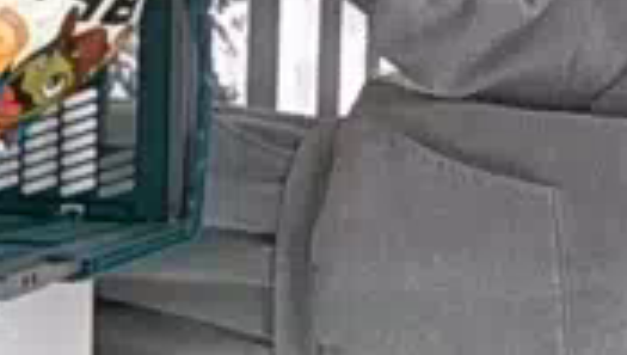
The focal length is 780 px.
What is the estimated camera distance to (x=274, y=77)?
312.5cm

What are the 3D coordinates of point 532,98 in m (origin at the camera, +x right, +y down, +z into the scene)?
(0.179, -0.064, 0.620)

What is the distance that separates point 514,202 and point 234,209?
23.6 cm

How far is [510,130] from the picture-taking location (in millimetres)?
609

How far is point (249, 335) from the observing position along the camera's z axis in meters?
0.675

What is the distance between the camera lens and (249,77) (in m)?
2.885

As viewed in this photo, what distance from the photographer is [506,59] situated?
610 mm

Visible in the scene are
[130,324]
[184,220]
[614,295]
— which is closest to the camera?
[184,220]

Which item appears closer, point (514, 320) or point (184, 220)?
point (184, 220)

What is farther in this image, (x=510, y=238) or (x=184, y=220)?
(x=510, y=238)

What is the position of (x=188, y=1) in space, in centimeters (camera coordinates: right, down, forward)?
(-7.2, -10.3, 45.9)

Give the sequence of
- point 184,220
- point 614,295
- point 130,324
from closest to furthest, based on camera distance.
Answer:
point 184,220 < point 614,295 < point 130,324

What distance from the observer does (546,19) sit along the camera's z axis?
23.75 inches

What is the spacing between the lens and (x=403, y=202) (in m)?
0.621

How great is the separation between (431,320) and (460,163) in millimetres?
126

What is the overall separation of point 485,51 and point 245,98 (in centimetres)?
230.4

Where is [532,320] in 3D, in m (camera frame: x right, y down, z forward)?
(0.168, 0.110, 0.588)

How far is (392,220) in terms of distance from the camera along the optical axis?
62.0 cm

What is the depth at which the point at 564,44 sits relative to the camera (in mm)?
602

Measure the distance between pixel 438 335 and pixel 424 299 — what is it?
30 mm

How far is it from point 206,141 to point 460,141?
0.239 metres

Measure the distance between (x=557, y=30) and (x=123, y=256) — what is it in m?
0.387
